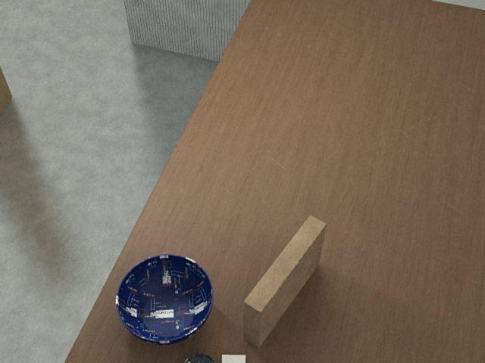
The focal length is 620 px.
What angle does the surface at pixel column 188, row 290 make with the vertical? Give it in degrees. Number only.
44
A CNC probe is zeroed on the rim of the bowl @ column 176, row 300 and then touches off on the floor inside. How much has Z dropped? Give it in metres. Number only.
0.071
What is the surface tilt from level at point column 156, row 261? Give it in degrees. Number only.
79
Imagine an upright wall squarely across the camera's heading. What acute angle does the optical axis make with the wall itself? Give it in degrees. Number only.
38
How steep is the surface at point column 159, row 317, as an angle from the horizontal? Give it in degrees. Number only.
0
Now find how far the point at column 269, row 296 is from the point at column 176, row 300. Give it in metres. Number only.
0.236
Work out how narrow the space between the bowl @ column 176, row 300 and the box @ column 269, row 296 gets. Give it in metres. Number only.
0.064
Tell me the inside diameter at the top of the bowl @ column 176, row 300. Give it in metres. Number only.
0.174
